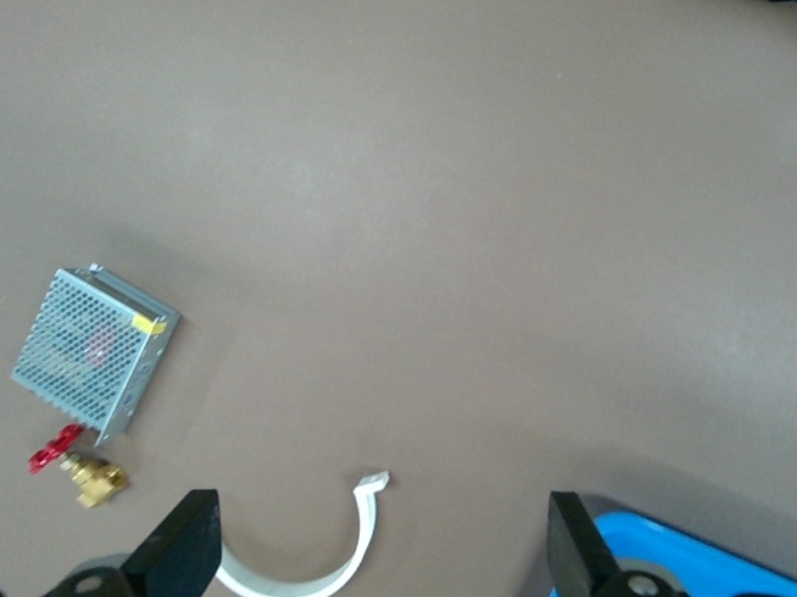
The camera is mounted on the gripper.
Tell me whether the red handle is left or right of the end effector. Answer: The answer is left.
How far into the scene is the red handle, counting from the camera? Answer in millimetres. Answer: It's about 486 mm away.
